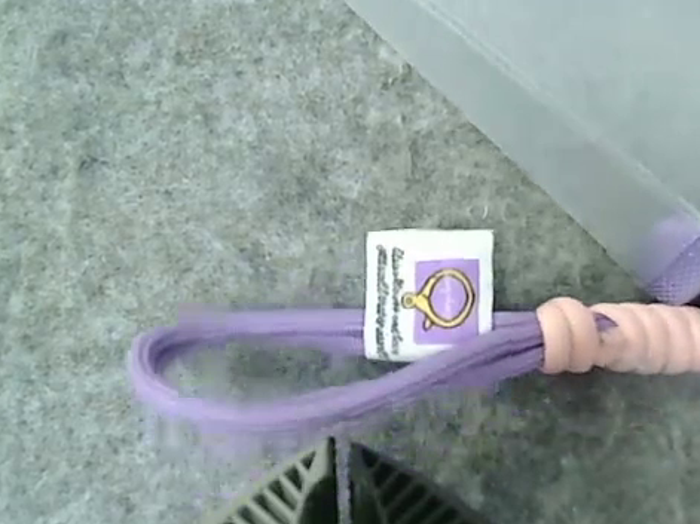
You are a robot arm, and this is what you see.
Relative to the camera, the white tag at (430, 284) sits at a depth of 0.154 m.
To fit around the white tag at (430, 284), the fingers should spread 0.029 m.
